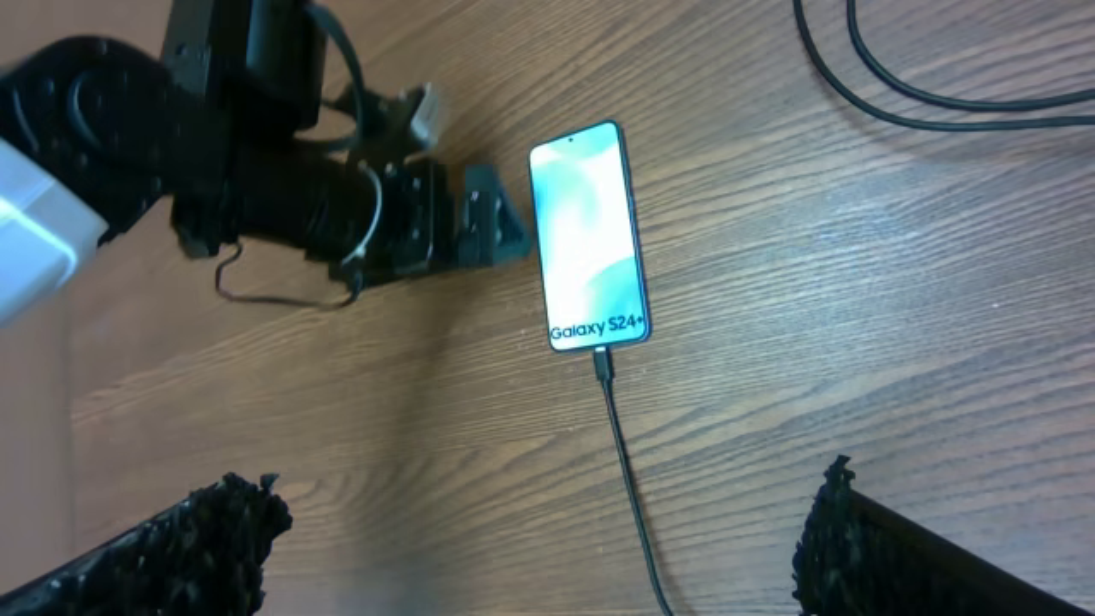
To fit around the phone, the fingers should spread 7 centimetres.
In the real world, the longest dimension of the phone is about 16 centimetres.
